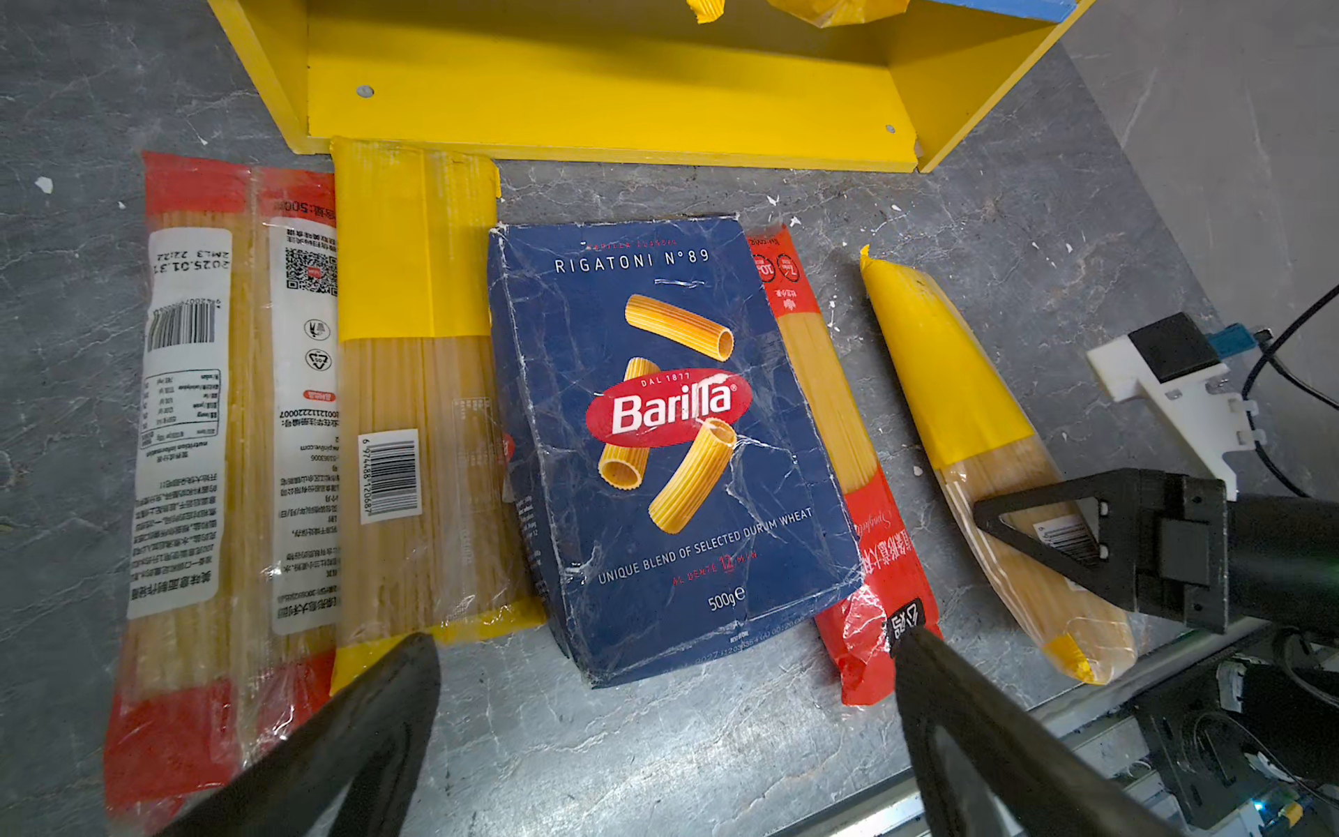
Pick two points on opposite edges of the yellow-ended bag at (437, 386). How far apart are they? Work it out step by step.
True span ≈ 25.3 cm
Edges: (437, 152), (439, 640)
Span in the image = √((439 - 437)² + (640 - 152)²) = 488 px
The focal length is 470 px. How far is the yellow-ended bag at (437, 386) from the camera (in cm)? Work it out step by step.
Distance from the camera = focal length · true span / span in the image = 470 · 25.3 / 488 = 24.4 cm
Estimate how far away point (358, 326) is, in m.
0.23
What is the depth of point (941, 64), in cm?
40.6
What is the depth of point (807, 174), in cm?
40.2
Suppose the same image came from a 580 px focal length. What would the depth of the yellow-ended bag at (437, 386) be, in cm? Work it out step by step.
Distance from the camera = focal length · true span / span in the image = 580 · 25.3 / 488 = 30.1 cm
